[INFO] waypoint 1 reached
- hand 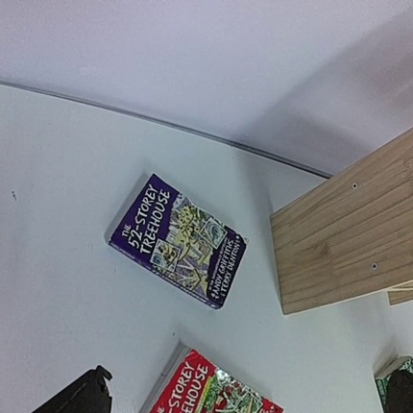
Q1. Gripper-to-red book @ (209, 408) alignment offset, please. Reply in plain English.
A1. Move the gripper 6.0 centimetres left and 32.6 centimetres down.

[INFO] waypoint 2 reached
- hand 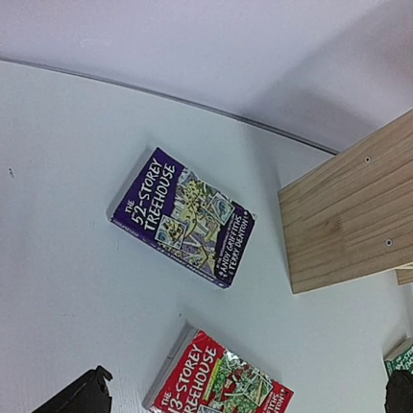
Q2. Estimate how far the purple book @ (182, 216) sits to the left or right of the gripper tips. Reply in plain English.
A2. About 9.9 centimetres left.

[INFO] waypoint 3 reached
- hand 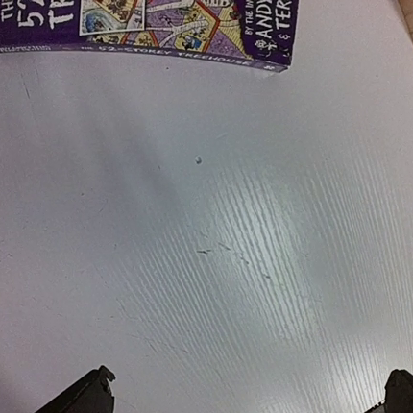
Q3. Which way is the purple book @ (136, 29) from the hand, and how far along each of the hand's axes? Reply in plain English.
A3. 6.7 centimetres left, 12.2 centimetres up and 12.9 centimetres forward from the fingertips.

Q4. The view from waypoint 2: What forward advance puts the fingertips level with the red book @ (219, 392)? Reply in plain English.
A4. 20.7 centimetres more.

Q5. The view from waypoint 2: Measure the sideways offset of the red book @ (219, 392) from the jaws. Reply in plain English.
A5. It's 4.4 centimetres left.

